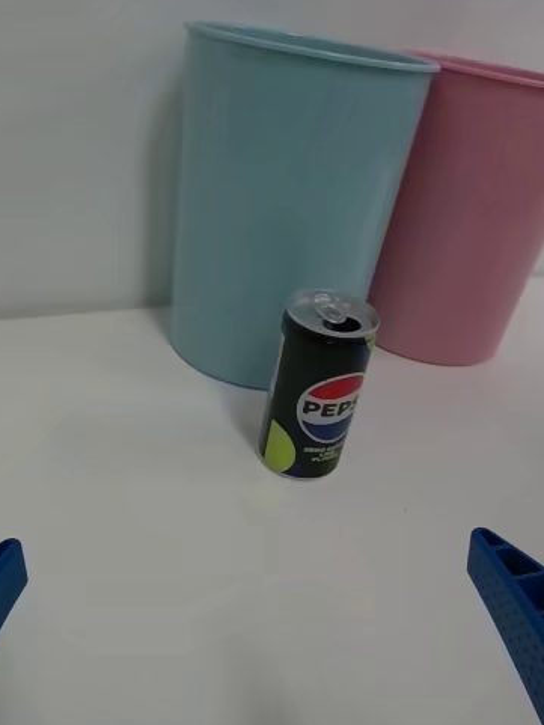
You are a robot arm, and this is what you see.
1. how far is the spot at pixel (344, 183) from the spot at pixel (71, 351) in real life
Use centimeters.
Just about 22.9 centimeters.
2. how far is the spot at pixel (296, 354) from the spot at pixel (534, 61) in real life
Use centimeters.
Just about 44.3 centimeters.
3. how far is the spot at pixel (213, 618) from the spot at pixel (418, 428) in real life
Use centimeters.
Just about 21.9 centimeters.
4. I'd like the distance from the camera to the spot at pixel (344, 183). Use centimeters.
It's about 36.2 centimeters away.
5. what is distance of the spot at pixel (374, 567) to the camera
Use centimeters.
Around 30.1 centimeters.
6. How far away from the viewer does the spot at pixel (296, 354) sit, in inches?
The camera is 12.5 inches from the spot at pixel (296, 354).
